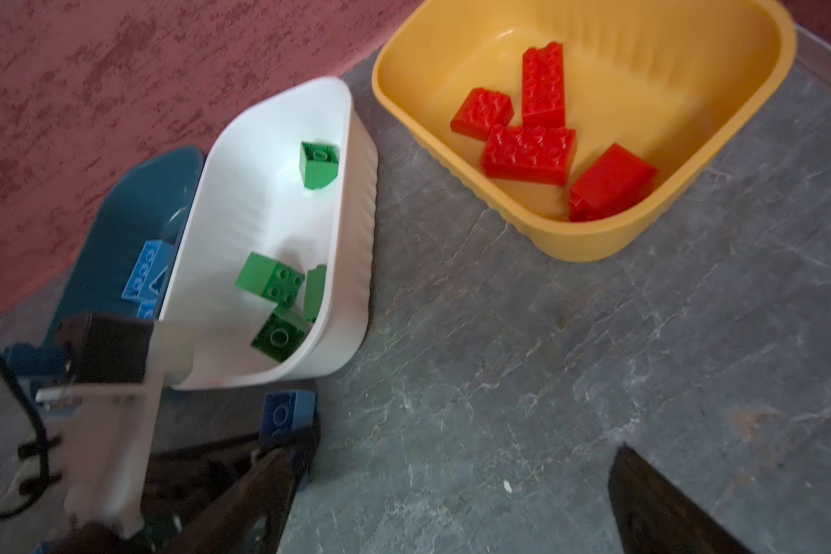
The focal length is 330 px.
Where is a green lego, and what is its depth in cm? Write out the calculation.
Position in the image: (268, 278)
Edges: (263, 296), (278, 262)
Size in the image = √((278 − 263)² + (296 − 262)²) = 37 px
Physical size ≈ 2.9 cm
Depth = focal length × physical size / size in the image = 330 × 2.9 / 37 = 25.9 cm
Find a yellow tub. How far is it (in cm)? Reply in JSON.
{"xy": [673, 67], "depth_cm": 22.2}
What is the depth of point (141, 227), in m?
0.389
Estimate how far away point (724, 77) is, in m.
0.196
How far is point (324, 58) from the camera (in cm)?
40.9
